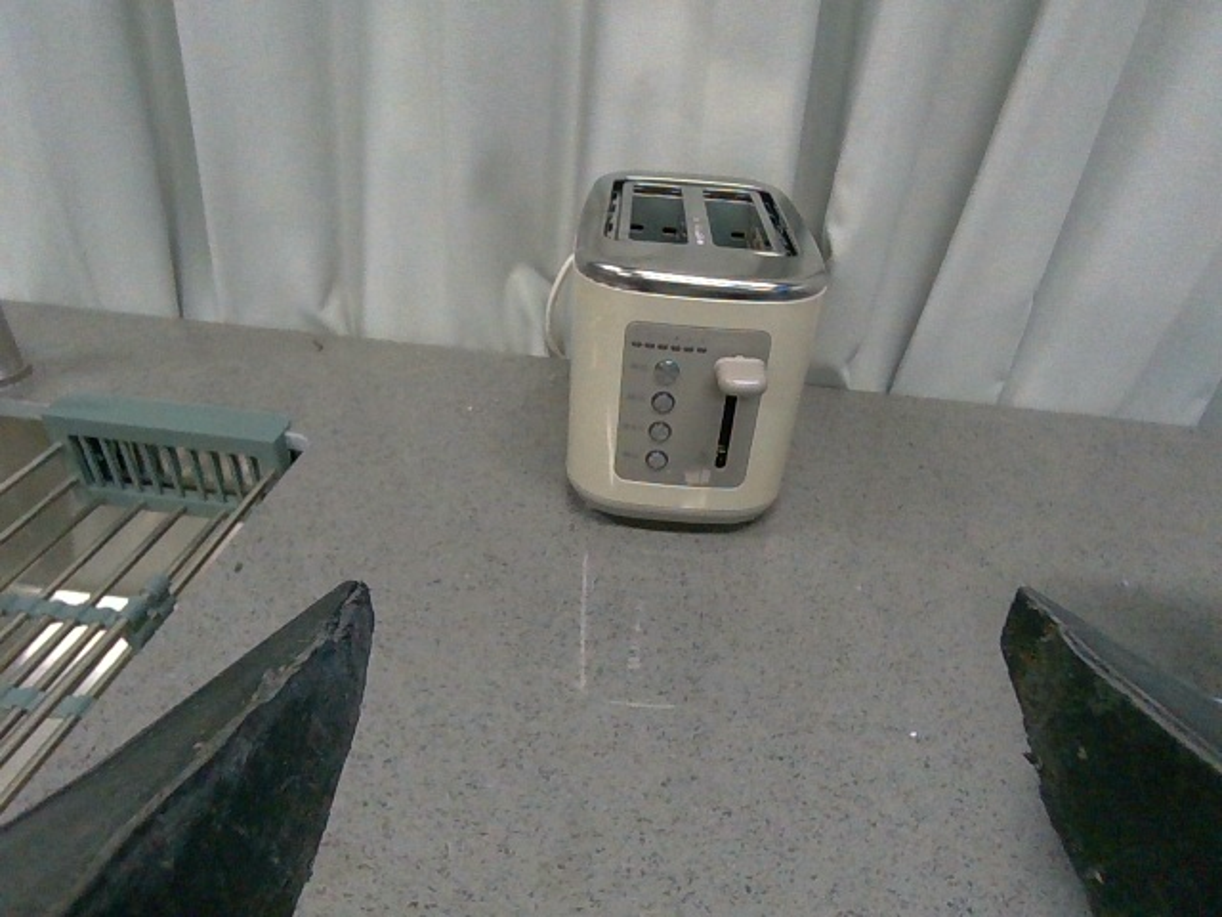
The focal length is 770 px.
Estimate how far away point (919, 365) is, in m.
0.69
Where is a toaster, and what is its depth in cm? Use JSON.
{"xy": [697, 285], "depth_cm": 41.9}
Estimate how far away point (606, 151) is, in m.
0.62
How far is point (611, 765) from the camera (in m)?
0.36
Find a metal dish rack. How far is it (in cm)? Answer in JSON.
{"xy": [138, 491], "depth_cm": 62.6}
